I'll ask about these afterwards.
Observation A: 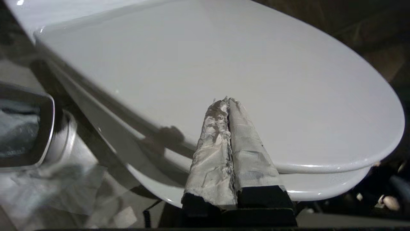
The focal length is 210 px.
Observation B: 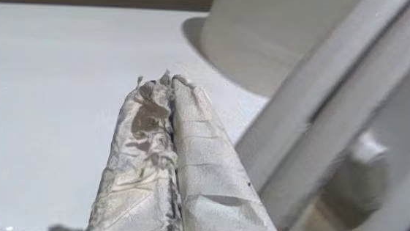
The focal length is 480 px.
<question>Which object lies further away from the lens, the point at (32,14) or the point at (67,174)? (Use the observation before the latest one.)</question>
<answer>point at (67,174)</answer>
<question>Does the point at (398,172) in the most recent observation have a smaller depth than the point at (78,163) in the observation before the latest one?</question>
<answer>yes</answer>
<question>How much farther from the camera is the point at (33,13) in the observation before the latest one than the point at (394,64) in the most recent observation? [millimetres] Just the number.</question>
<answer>199</answer>
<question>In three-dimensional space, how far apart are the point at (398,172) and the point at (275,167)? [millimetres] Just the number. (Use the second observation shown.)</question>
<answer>63</answer>
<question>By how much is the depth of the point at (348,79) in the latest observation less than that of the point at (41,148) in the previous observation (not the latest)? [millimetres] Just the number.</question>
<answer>305</answer>
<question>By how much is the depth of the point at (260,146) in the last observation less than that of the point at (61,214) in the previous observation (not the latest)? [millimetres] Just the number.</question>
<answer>528</answer>
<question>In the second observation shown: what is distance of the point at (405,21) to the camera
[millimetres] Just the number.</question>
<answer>157</answer>
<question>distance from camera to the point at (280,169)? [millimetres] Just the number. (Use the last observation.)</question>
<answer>153</answer>
